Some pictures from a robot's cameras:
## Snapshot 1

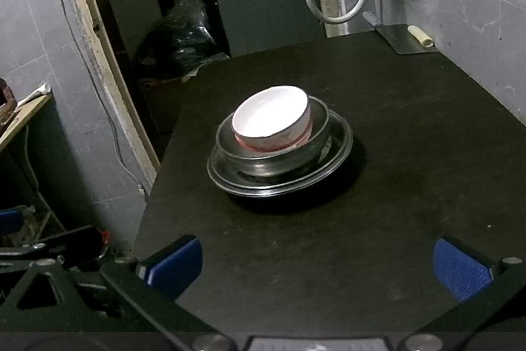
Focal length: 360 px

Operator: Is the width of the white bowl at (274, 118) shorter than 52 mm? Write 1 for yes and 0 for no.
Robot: 0
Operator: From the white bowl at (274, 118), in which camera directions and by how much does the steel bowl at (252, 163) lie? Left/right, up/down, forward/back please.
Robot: 19 mm left, 43 mm down, 14 mm back
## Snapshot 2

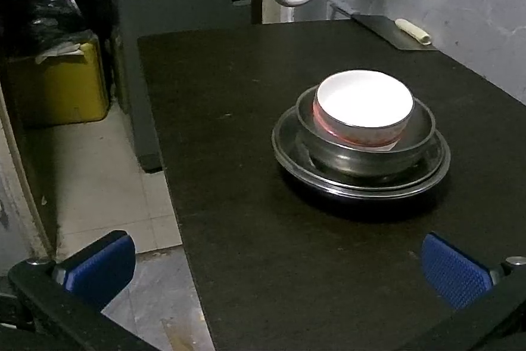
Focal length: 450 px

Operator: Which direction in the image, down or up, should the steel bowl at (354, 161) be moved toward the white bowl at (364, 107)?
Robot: Up
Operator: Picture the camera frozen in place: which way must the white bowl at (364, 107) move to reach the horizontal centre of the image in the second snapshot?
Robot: Left
